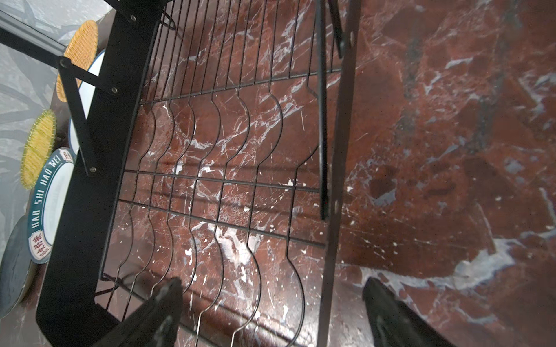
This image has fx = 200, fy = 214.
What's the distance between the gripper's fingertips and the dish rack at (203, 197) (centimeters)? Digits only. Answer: 15.6
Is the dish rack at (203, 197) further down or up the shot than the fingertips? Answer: up
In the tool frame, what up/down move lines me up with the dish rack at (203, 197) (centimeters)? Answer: down 3.5
